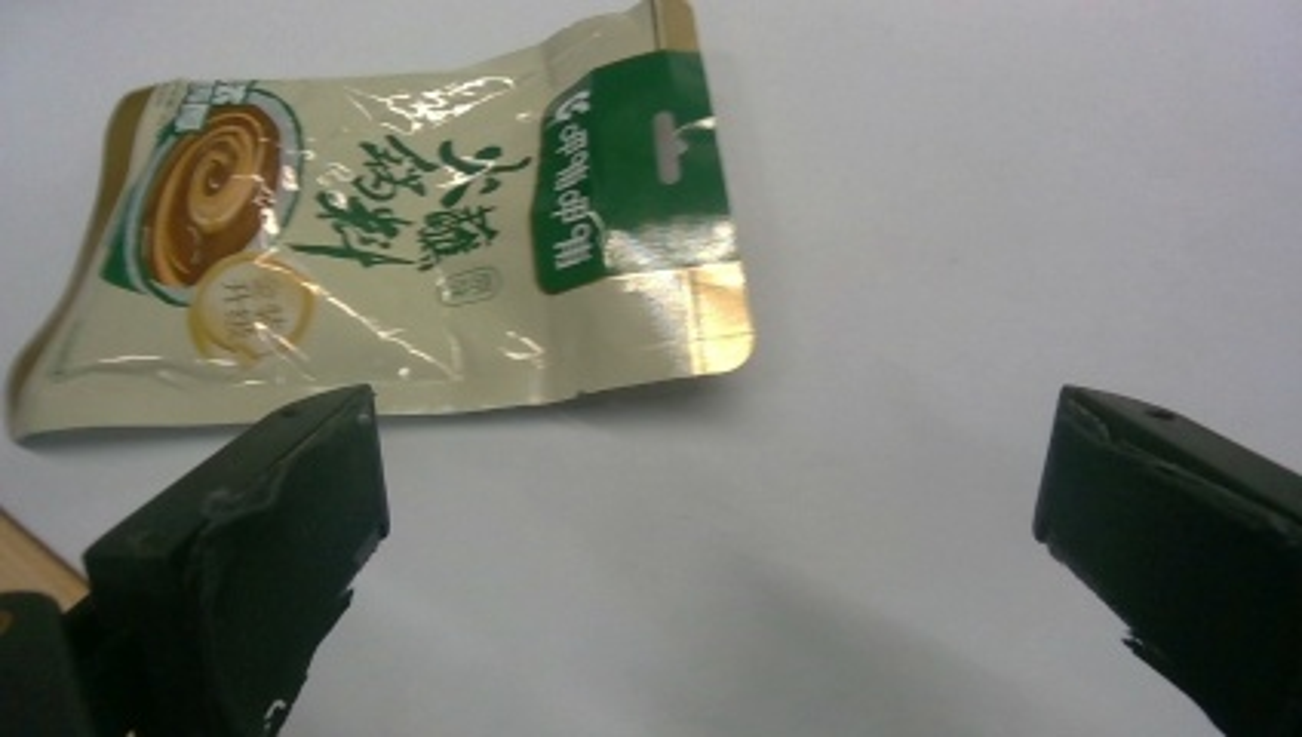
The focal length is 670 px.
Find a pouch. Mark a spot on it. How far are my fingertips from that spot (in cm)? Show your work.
Where the fingertips would meet: pixel (702, 406), depth ≈ 11.2 cm
Pouch: pixel (416, 231), depth ≈ 18.1 cm
Forward = object depth - fingertip depth = 18.1 - 11.2 = 6.9 cm
Right of the fingertips ≈ -7.2 cm
Down from the fingertips ≈ -4.3 cm
Distance = √(forward² + right² + down²) = √(6.9² + (-7.2)² + (-4.3)²) = 10.9 cm
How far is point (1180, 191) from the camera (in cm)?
20.0
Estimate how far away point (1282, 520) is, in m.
0.059
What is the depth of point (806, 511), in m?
0.153
